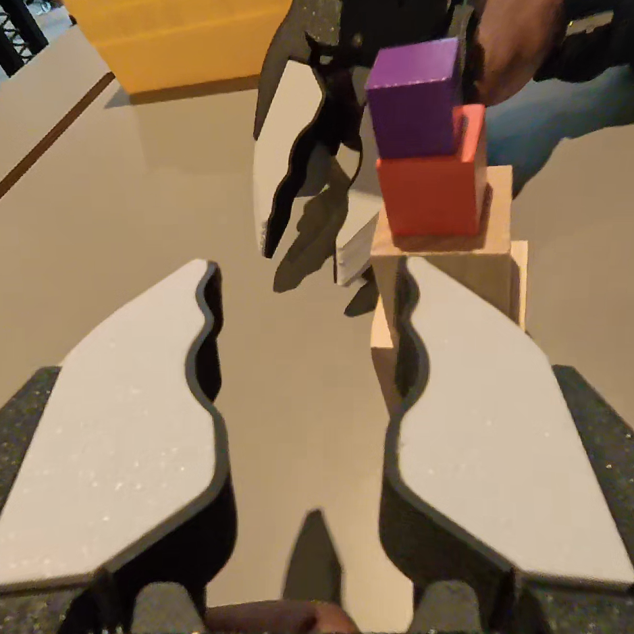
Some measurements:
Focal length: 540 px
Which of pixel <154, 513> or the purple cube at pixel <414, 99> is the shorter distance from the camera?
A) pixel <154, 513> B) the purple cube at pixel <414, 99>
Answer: A
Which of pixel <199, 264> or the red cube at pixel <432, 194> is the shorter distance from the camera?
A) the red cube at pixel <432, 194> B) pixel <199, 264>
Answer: B
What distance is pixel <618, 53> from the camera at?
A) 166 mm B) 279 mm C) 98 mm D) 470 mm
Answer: B
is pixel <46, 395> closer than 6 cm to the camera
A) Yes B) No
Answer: B
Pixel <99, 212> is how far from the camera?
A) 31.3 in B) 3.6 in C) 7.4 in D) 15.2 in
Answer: D
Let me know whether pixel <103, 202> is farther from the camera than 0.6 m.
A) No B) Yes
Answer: A
